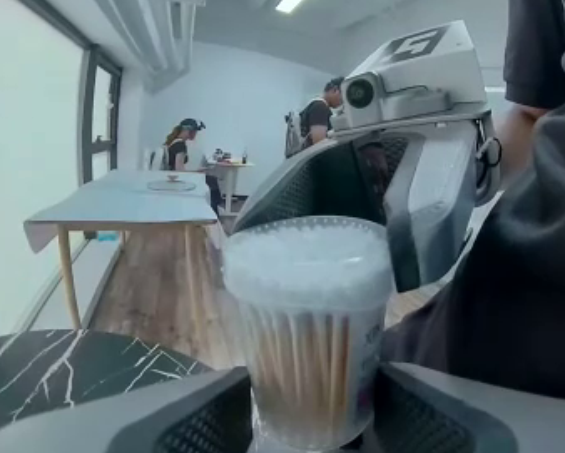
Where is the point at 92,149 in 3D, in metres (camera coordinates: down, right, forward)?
(-0.706, -1.716, 1.992)

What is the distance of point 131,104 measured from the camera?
104.55 inches

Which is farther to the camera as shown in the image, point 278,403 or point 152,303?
point 152,303

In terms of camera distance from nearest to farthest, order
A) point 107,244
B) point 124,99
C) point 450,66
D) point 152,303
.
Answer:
point 450,66, point 152,303, point 107,244, point 124,99

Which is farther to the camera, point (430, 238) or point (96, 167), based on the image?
point (96, 167)

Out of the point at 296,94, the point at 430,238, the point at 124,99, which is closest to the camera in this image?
the point at 430,238

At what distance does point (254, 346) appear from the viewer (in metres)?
0.072

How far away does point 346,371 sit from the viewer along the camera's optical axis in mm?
66

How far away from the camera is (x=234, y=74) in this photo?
11.904ft

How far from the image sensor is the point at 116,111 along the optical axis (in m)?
2.588

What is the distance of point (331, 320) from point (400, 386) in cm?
3.4

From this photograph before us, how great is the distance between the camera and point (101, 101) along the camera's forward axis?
7.218 ft

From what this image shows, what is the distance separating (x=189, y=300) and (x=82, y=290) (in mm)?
734

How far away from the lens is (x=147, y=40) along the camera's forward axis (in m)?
2.131

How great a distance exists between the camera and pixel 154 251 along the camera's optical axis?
2.322 metres

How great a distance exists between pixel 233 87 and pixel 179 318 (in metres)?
3.483

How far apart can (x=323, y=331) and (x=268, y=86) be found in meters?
4.450

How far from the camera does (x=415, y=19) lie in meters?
2.544

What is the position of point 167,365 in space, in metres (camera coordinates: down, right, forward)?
(0.238, -0.204, 0.387)

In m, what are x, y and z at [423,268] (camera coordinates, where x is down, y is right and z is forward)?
(0.011, 0.037, 0.058)

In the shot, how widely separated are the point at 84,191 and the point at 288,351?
166.9cm

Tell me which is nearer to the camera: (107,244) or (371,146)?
(371,146)

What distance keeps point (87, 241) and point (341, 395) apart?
2728mm
